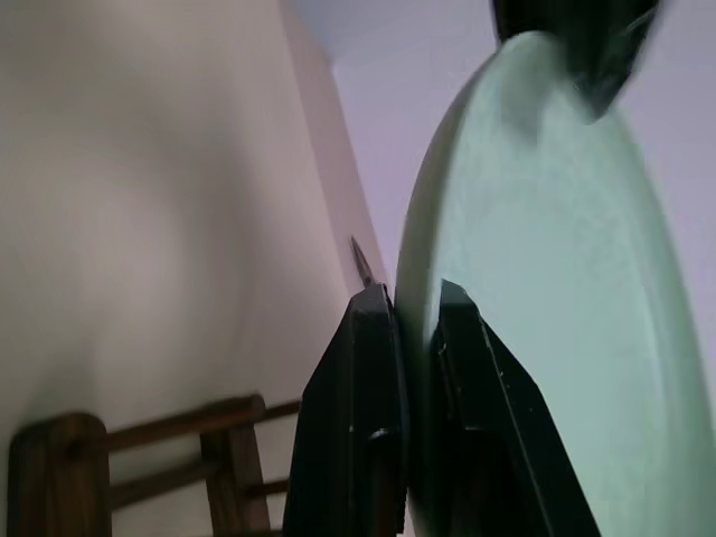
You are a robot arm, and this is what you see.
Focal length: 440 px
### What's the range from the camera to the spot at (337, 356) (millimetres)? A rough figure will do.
69 mm

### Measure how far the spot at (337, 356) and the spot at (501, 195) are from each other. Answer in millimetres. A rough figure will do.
90 mm

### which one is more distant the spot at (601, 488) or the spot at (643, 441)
the spot at (643, 441)

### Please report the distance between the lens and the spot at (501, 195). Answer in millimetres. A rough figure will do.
136 mm

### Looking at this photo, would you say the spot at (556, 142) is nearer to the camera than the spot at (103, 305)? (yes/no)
yes

